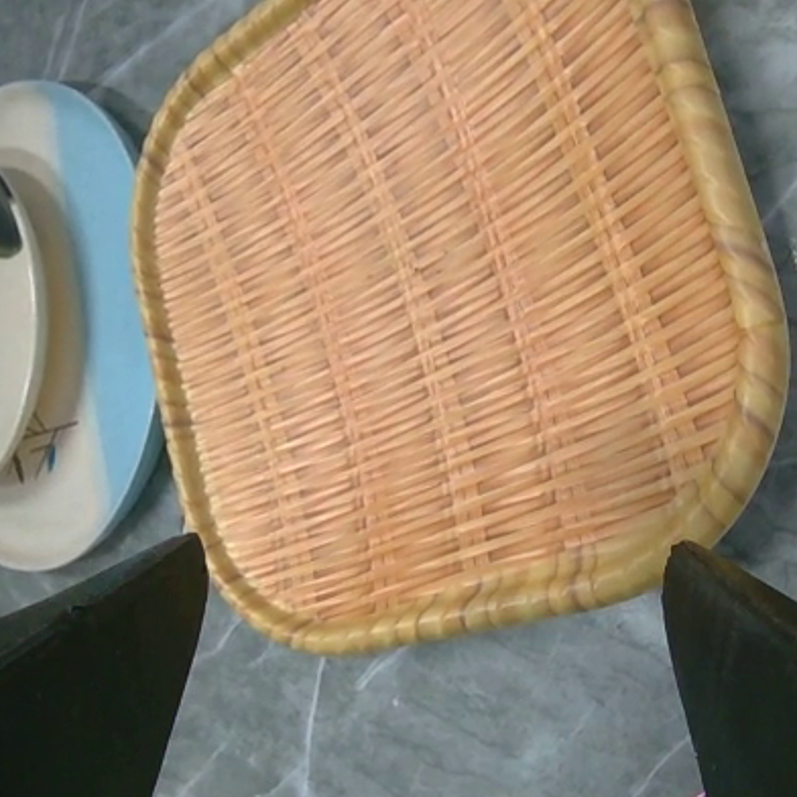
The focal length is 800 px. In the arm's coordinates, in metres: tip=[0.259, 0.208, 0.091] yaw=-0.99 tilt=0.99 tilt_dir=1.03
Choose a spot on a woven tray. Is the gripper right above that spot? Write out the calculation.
Woven tray: pixel (462, 291)
Where the gripper would land: (576, 529)
Gap right in the image ≈ -0.036 m
Gap up in the image ≈ 0.064 m
Image right, in the arm's axes = (cos(yaw), sin(yaw)) = (cos(-0.99), sin(-0.99)) = (0.549, -0.836)
Image up, in the arm's axes = (-sin(yaw), cos(yaw)) = (0.836, 0.549)
Move = gap right × image right + gap up × image up = -0.036 × (0.549, -0.836) + 0.064 × (0.836, 0.549) = (0.034, 0.065) m
Goal = tip + move = (0.259, 0.208) + (0.034, 0.065) = (0.293, 0.273) m
Length of the move = √(0.034² + 0.065²) = 0.073 m
Lined up (within 0.02 m)? 0.073 ≥ 0.02, so no
